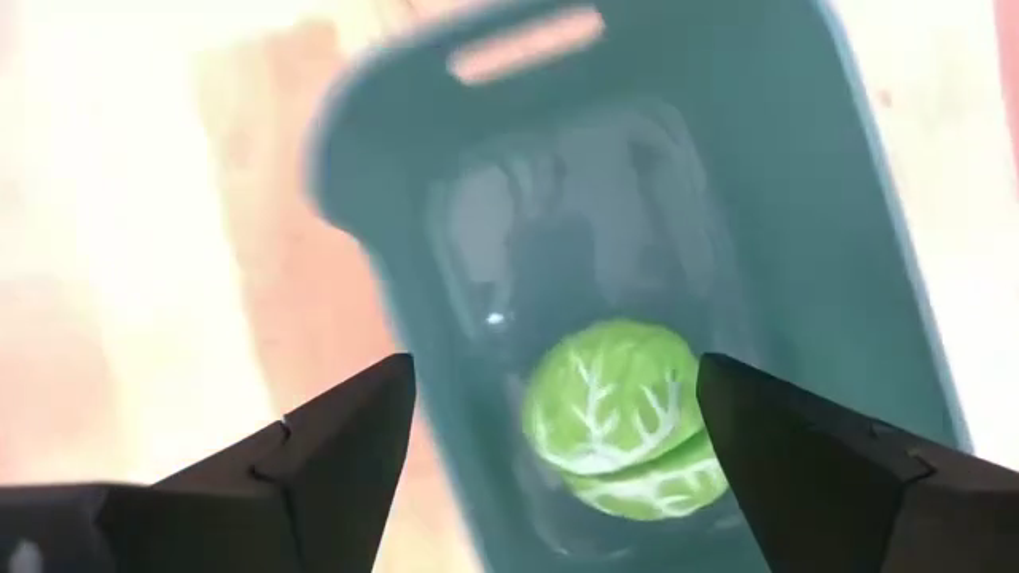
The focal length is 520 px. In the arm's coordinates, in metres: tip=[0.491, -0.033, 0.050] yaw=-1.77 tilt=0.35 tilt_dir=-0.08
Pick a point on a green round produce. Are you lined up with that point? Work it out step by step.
Green round produce: at (610, 400)
Going straight down, the gripper lands at: (557, 367)
Gap right in the picture ≈ 0.013 m
Gap up in the picture ≈ -0.007 m
Picture right, in the arm's axes = (cos(yaw), sin(yaw)) = (cos(-1.77), sin(-1.77)) = (-0.198, -0.980)
Picture up, in the arm's axes = (-sin(yaw), cos(yaw)) = (0.980, -0.198)
Move = gap right × picture right + gap up × picture up = 0.013 × (-0.198, -0.980) + (-0.007) × (0.980, -0.198) = (-0.009, -0.011) m
Target = tip + move = (0.491, -0.033) + (-0.009, -0.011) = (0.482, -0.044) m
Distance to move = √((-0.009)² + (-0.011)²) = 0.014 m
Lined up (within 0.02 m)? 0.014 < 0.02, so yes
